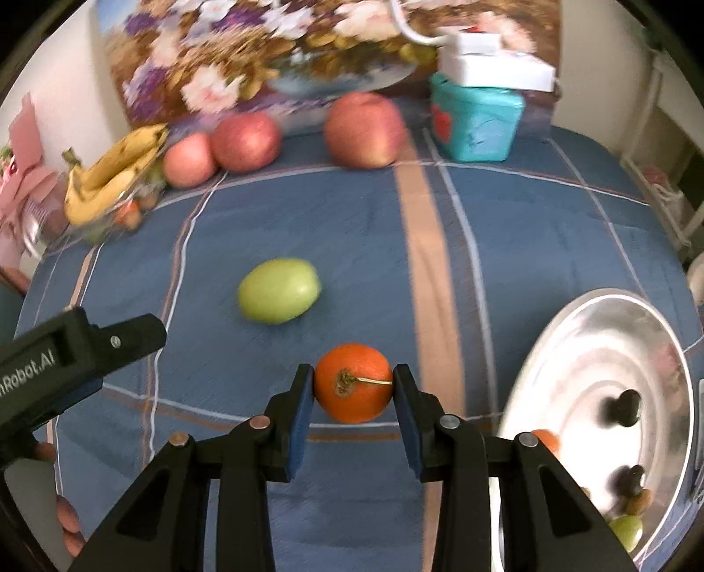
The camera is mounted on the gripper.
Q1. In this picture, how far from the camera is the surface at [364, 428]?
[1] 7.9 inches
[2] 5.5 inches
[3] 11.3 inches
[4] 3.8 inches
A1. 2

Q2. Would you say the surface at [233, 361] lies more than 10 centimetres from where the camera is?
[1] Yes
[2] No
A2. 1

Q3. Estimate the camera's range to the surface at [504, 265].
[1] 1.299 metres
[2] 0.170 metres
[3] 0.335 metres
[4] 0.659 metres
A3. 2

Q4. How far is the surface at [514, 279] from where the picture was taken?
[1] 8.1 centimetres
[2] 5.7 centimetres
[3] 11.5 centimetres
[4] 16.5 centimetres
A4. 4

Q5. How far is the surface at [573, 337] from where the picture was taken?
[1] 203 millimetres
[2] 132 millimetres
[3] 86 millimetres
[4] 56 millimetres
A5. 2

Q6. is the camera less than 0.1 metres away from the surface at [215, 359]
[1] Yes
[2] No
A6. 2

